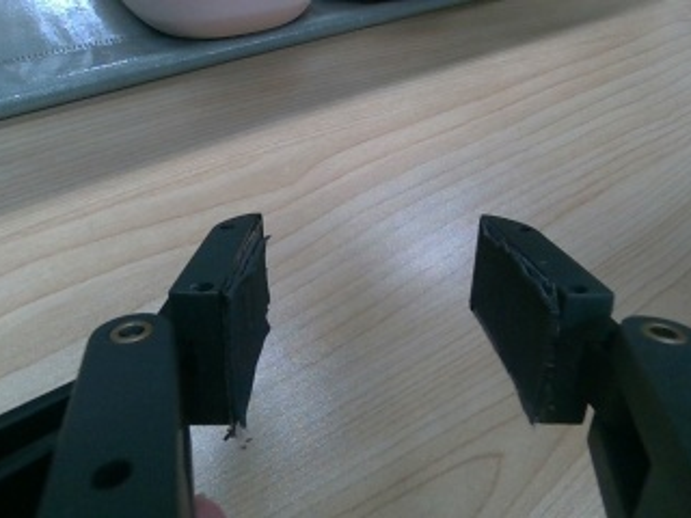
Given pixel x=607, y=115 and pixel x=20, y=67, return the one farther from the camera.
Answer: pixel x=607, y=115
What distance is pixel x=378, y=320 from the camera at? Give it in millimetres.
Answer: 162 mm
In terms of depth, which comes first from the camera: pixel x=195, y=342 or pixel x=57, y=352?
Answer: pixel x=195, y=342
